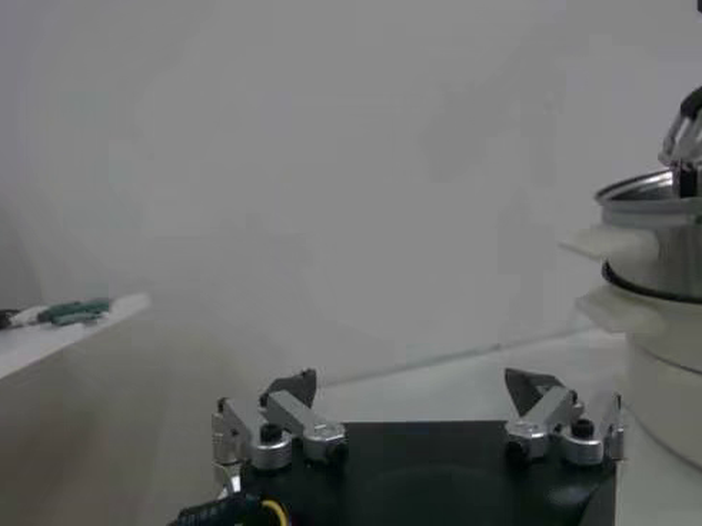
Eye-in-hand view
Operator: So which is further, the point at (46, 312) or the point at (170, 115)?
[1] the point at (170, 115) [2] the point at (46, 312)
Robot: 1
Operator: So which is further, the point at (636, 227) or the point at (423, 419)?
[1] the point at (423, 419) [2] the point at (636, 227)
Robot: 1
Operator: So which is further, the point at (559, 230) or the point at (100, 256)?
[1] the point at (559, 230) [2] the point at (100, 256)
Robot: 2
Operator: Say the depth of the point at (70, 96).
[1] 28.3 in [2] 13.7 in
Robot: 1
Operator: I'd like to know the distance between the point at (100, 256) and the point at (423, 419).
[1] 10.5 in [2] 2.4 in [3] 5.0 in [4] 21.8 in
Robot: 4
